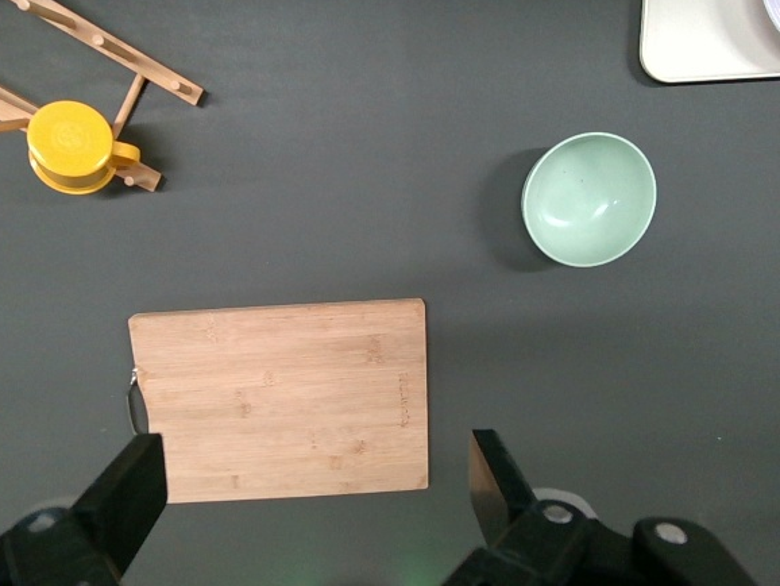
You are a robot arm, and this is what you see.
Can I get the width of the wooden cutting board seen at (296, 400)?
12.7 inches
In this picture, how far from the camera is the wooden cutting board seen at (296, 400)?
23.8 inches
